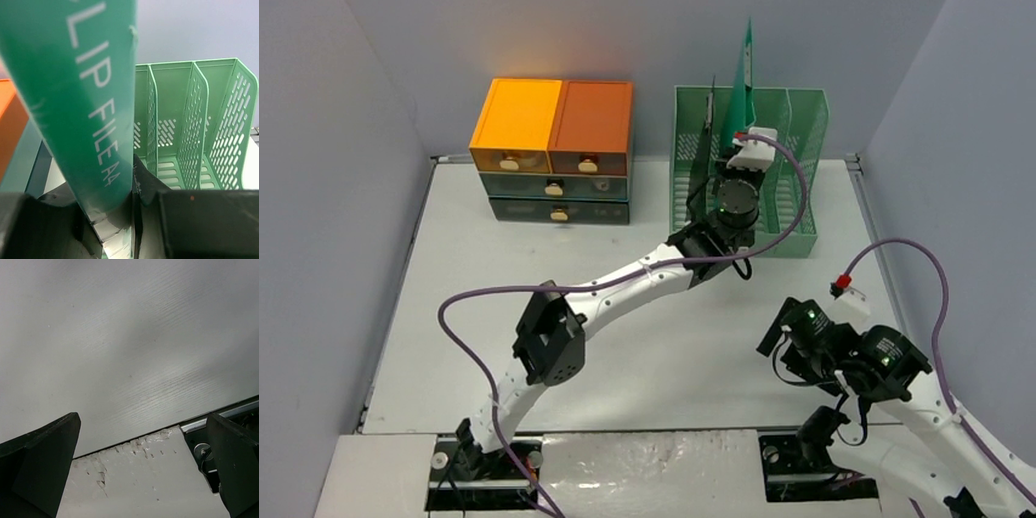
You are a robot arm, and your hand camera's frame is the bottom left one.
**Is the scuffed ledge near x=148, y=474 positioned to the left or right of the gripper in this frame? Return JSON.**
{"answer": "right"}

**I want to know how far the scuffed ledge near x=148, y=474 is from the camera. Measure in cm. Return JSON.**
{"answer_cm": 35.5}

